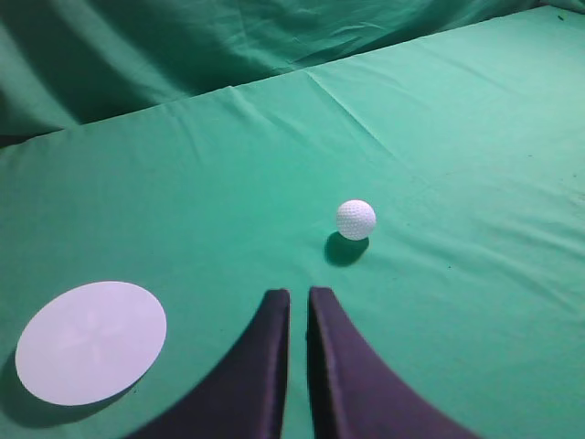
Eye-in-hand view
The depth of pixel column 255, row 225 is 19.1 inches.
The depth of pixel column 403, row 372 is 13.6 inches.
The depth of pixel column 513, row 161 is 20.9 inches.
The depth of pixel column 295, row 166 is 22.1 inches.
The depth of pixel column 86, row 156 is 24.5 inches.
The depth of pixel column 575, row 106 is 23.9 inches.
